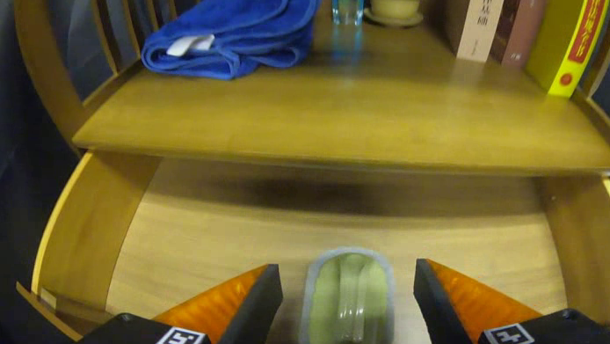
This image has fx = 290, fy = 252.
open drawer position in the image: [197, 241]
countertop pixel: [346, 109]
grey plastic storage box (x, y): no grey plastic storage box visible
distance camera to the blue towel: 24.7 cm
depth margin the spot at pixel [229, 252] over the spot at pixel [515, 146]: 10.3 cm
